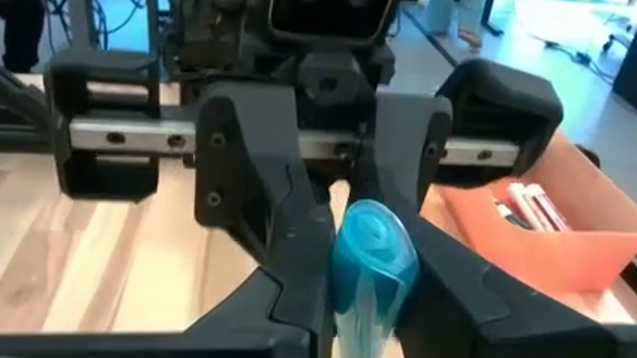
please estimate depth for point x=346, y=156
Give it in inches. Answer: 7.4
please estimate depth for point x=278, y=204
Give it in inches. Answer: 5.3
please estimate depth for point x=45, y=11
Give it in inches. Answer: 58.2
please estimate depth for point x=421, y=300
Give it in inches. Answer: 3.2
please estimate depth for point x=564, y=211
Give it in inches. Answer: 18.4
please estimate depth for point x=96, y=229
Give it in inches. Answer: 15.6
